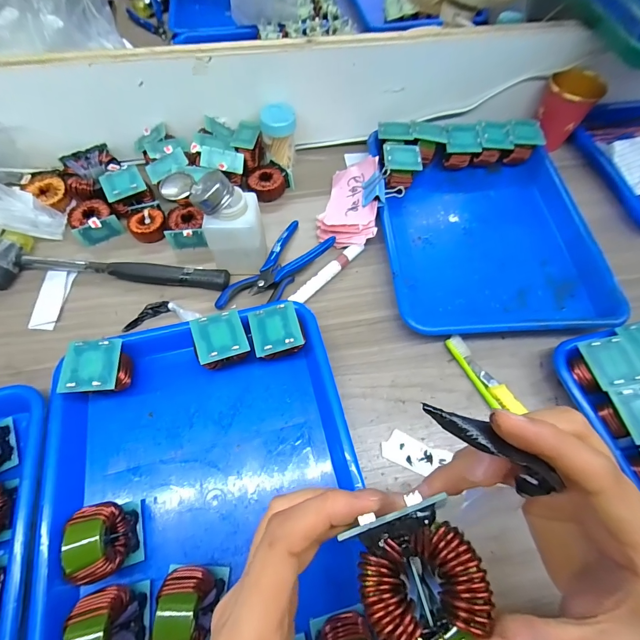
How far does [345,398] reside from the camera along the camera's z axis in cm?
34.0

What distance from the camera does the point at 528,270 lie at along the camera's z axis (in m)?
0.415

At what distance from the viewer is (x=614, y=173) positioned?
1.609 ft

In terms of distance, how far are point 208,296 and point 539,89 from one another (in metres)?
0.558

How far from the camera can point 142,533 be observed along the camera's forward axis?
276 mm

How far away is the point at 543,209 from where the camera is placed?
0.467 meters

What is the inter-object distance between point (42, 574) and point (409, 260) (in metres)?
0.438

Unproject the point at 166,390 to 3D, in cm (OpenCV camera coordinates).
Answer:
(-15.0, 6.9, 33.4)

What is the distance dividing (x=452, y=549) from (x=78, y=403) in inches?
13.11

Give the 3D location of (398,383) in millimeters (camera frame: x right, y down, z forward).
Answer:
(79, 65, 347)

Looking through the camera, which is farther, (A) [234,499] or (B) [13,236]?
(B) [13,236]

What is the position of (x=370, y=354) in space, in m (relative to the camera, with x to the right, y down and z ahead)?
(0.054, 0.037, 0.362)

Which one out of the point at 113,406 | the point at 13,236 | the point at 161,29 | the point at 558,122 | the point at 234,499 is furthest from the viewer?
the point at 161,29

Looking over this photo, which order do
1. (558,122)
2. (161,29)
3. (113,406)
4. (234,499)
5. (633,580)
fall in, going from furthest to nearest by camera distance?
(161,29) → (558,122) → (113,406) → (234,499) → (633,580)

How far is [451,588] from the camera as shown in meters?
0.121

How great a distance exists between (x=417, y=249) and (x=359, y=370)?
180mm

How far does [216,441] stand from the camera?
1.031ft

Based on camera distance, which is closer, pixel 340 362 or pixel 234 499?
pixel 234 499

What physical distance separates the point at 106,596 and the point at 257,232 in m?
0.317

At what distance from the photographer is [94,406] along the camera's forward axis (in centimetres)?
32.6

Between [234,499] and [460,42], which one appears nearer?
[234,499]

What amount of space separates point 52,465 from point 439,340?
1.226 feet

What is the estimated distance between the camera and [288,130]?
1.458 feet
